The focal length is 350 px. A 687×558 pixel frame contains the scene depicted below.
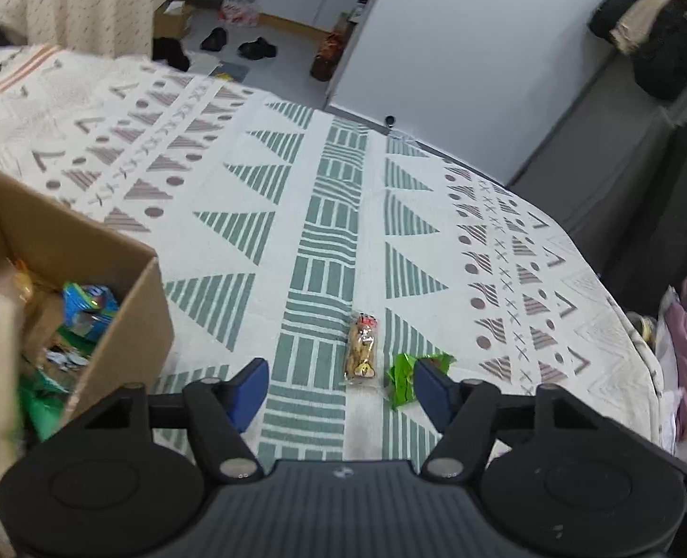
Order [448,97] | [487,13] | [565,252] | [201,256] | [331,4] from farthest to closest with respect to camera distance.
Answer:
1. [331,4]
2. [448,97]
3. [487,13]
4. [565,252]
5. [201,256]

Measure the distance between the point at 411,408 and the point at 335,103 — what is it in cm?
136.4

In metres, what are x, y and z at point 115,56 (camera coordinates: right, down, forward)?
(-0.505, -0.494, 0.539)

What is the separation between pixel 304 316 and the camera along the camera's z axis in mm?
265

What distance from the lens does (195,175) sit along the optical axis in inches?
12.26

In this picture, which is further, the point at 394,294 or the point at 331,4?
the point at 331,4

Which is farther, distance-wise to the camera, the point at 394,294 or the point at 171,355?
the point at 394,294

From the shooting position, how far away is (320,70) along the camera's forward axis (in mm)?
1539

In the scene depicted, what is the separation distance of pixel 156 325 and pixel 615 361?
1.628ft

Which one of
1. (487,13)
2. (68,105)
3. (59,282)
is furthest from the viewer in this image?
(487,13)

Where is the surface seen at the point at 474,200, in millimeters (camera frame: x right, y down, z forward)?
(185, -111, 465)

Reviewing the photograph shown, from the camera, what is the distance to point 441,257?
1.201 feet

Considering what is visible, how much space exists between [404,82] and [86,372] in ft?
4.666

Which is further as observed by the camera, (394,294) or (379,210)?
(379,210)

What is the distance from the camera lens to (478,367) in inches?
11.57

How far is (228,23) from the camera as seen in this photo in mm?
1751

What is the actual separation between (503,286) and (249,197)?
0.966 ft

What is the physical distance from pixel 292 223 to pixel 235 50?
175.5 cm

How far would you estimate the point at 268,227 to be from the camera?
310 mm

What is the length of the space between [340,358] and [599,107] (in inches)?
56.25

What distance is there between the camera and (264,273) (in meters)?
0.276

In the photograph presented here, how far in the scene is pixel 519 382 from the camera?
30.2cm

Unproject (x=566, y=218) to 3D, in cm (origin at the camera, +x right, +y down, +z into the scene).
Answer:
(81.5, -22.1, 108.5)
